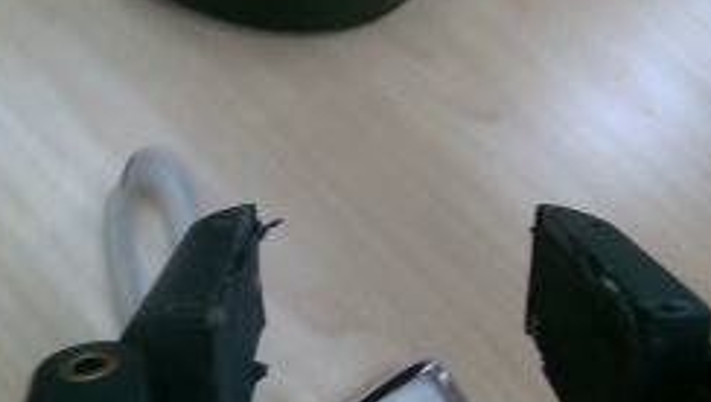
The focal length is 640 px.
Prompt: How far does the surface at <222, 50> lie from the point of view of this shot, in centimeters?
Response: 21.0cm.

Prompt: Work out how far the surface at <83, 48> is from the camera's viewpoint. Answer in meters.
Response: Close to 0.194m.

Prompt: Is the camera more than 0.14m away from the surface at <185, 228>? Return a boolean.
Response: True

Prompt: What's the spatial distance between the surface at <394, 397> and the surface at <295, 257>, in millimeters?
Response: Best guess: 49mm.

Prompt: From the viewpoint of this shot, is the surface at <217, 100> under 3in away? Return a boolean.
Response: False

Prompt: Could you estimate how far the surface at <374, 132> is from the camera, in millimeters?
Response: The camera is 216mm from the surface at <374, 132>.

